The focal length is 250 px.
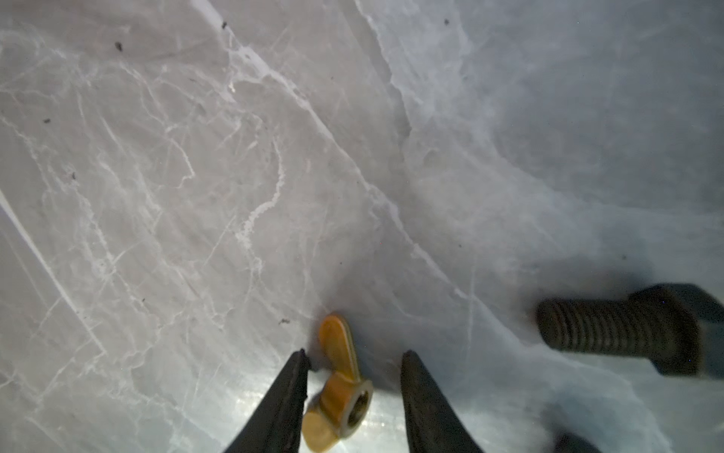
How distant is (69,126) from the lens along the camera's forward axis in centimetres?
11.4

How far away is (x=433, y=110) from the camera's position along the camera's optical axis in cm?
9.5

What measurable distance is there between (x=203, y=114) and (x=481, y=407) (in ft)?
0.507

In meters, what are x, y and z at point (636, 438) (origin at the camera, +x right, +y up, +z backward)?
(0.099, -0.072, -0.089)

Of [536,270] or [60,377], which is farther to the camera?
[60,377]

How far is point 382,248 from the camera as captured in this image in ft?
0.322

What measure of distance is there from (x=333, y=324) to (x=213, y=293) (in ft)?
0.175

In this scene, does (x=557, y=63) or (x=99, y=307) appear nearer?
(x=557, y=63)

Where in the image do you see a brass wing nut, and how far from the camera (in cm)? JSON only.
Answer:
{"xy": [341, 388], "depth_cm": 8.9}

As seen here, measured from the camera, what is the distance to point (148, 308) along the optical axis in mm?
111

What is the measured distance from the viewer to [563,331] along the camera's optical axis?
0.256 feet

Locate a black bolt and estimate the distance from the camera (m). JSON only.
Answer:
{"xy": [611, 329], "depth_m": 0.075}

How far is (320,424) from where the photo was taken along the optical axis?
94 millimetres

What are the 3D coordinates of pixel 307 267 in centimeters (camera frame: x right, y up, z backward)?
(-1.9, -1.8, -10.2)

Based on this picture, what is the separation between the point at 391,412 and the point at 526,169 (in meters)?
0.100

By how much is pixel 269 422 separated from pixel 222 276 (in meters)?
0.061

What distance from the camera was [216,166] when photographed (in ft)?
0.347

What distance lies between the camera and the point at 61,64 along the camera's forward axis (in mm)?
113
